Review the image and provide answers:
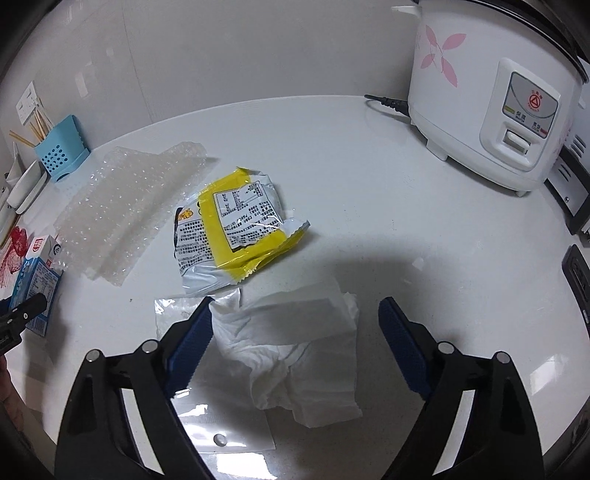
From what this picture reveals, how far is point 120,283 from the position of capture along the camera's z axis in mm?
141

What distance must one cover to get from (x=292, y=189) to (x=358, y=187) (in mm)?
58

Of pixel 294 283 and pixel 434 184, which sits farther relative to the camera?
pixel 434 184

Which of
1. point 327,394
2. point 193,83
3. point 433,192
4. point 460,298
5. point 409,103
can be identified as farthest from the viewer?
point 193,83

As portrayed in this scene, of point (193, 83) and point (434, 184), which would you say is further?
point (193, 83)

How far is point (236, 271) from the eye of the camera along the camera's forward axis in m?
0.13

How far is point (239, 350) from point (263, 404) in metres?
0.03

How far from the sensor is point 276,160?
0.730ft

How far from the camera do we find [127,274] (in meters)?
0.15

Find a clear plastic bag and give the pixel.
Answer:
(221, 413)

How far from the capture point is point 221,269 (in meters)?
0.13

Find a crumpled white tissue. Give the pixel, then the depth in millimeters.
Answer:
(295, 336), 115 millimeters

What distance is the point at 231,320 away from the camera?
0.394ft

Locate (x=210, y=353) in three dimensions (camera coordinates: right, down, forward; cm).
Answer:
(-5.2, 6.4, 11.1)

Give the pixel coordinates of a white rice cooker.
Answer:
(494,110)

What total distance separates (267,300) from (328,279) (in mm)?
39

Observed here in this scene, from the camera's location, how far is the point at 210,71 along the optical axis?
29.5cm

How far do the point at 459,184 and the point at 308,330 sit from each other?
0.696 ft

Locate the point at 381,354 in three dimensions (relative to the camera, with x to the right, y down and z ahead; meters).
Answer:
(0.044, 0.063, 0.110)

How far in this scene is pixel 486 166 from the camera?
166 mm
